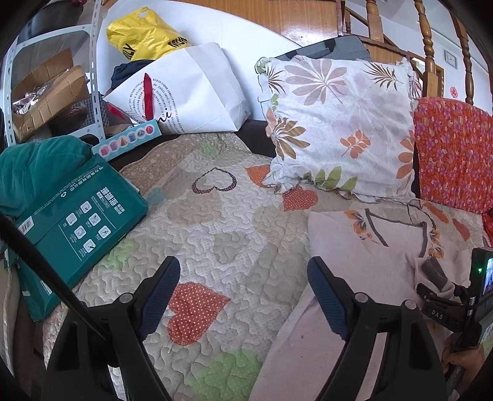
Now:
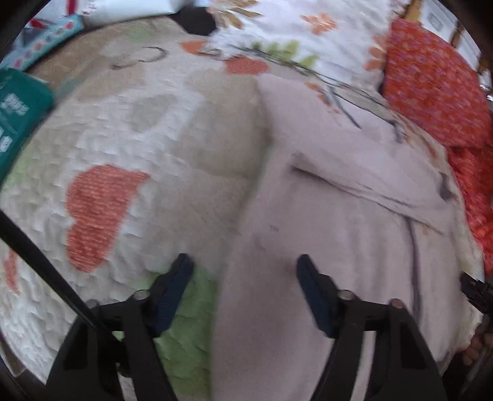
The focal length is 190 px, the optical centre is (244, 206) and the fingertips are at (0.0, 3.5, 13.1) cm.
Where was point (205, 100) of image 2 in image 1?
[267, 242]
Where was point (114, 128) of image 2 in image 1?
[202, 255]
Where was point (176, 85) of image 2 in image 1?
[246, 222]
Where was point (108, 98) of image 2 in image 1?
[194, 225]
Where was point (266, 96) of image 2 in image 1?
[313, 233]
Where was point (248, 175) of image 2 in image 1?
[292, 302]
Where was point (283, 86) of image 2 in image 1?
[327, 220]
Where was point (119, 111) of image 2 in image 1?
[204, 240]
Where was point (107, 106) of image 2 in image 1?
[195, 233]
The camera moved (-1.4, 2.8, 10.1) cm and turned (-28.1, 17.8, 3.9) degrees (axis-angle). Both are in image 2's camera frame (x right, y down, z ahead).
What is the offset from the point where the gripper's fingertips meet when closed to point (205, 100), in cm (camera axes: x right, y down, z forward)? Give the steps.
Match in image 1: (267, 242)
Lens distortion: too large to triangulate
Estimated depth ≈ 19.2 cm
Right of the camera ≈ -4.5 cm
Down from the camera ≈ -12.3 cm
Offset = (right, down, depth) − fingertips = (-4.5, -12.3, 19.2) − (0.0, 3.5, 13.1) = (-4.5, -15.8, 6.1) cm
Would the fingertips close on that exact spot? no
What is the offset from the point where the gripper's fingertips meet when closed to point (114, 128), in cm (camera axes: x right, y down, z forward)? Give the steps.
Match in image 1: (202, 255)
Lens distortion: too large to triangulate
Estimated depth ≈ 14.8 cm
Right of the camera ≈ -13.2 cm
Down from the camera ≈ -8.0 cm
Offset = (right, down, depth) − fingertips = (-13.2, -8.0, 14.8) − (0.0, 3.5, 13.1) = (-13.2, -11.5, 1.7) cm
Would the fingertips close on that exact spot? no
